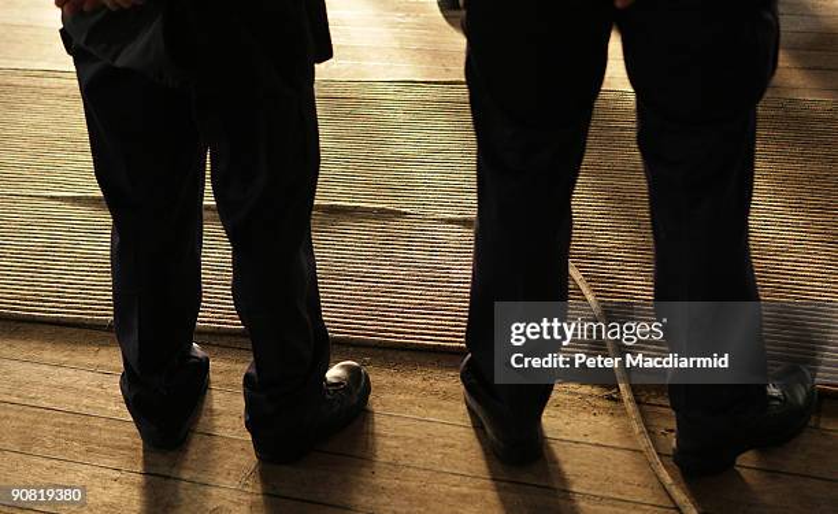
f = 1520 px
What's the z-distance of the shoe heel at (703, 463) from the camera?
251 centimeters.

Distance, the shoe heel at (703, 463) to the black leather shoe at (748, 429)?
9 centimeters.

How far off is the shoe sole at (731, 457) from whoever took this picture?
251 centimeters.

